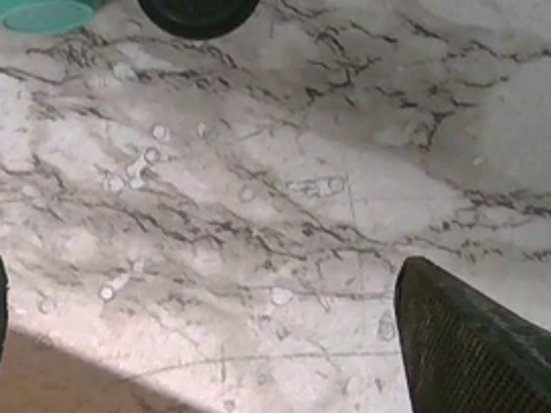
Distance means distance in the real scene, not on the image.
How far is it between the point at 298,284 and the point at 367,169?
4.4cm

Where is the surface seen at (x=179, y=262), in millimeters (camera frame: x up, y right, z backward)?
(-18, -32, -259)

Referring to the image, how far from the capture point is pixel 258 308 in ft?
0.860

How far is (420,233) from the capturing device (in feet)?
0.863

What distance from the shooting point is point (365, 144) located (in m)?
0.259

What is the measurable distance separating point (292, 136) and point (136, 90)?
0.052 metres

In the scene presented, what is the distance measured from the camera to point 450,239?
0.264 meters

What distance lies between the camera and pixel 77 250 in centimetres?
25.7

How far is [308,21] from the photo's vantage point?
10.03 inches

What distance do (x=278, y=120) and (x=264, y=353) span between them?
7.6cm

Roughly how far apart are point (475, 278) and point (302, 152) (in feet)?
0.228

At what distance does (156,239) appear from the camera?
0.258 meters

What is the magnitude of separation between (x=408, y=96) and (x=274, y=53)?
0.148ft

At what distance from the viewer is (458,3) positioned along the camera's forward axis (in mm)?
257

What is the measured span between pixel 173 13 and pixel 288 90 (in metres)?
0.057

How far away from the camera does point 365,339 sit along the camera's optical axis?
26.5cm

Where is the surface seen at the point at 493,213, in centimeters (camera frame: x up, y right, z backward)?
(-0.2, 7.0, -26.4)

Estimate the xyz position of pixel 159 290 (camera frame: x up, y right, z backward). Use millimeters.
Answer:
(-27, -38, -260)
